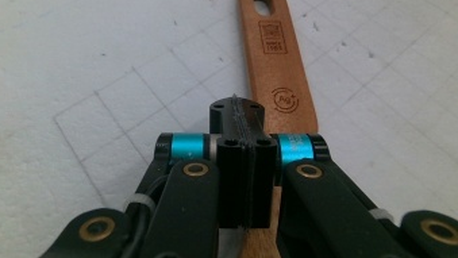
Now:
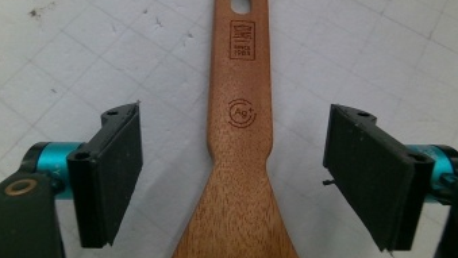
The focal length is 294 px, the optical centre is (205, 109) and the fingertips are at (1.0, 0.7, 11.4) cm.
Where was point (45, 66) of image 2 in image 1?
[215, 38]
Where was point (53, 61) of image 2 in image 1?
[222, 36]
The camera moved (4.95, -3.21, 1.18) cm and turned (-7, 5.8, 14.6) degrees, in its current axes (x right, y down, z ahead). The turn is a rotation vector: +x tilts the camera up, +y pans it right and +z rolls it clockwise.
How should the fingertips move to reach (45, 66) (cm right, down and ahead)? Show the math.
Match in image 1: (215, 38)
Lens distortion: small
Corrected for the turn = (215, 38) rotated by (7, -5.8, -14.6) degrees = (162, 2)
Shift in x = 162 - 45 = 117 px
Pixels from centre = 162 - 205 = -43 px
Depth = (focal length * move right - pixels from centre * move ahead) / shift = (294 * 4.95 - (-43) * 1.18) / 117 = (1455.3 - (-50.74)) / 117 = 1506.04 / 117 = 12.9 cm
Right of the camera = (x - centre x) * depth / focal length = (45 - 205) * 12.9 / 294 = -7.0 cm
Down from the camera = (y - centre y) * depth / focal length = (66 - 109) * 12.9 / 294 = -1.9 cm
Offset = (right, down, depth) - fingertips = (-7.0, -1.9, 12.9) - (1.0, 0.7, 11.4) = (-8.0, -2.6, 1.5) cm
Between the fingers? no
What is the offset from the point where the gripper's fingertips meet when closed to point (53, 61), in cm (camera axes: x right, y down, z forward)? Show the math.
Match in image 1: (222, 36)
Lens distortion: small
Corrected for the turn = (222, 36) rotated by (7, -5.8, -14.6) degrees = (168, -2)
Shift in x = 168 - 53 = 115 px
Pixels from centre = 168 - 205 = -37 px
Depth = (focal length * move right - pixels from centre * move ahead) / shift = (294 * 4.95 - (-37) * 1.18) / 115 = (1455.3 - (-43.66)) / 115 = 1498.96 / 115 = 13.0 cm
Right of the camera = (x - centre x) * depth / focal length = (53 - 205) * 13.0 / 294 = -6.7 cm
Down from the camera = (y - centre y) * depth / focal length = (61 - 109) * 13.0 / 294 = -2.1 cm
Offset = (right, down, depth) - fingertips = (-6.7, -2.1, 13.0) - (1.0, 0.7, 11.4) = (-7.7, -2.8, 1.6) cm
Between the fingers? no
